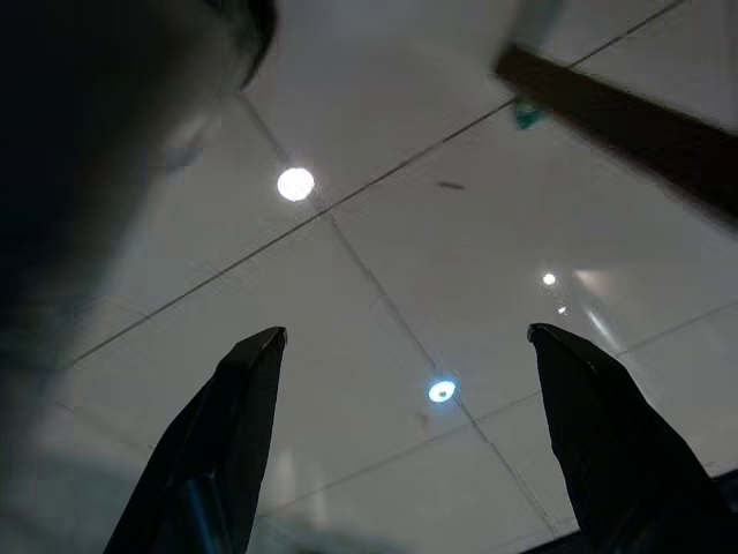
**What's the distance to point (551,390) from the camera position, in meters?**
0.105 m

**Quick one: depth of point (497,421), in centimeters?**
98.1 cm

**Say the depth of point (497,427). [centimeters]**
99.1 cm

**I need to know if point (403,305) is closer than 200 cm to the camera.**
yes

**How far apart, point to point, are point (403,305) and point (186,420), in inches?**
29.2 in

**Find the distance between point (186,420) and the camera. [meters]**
0.079 m

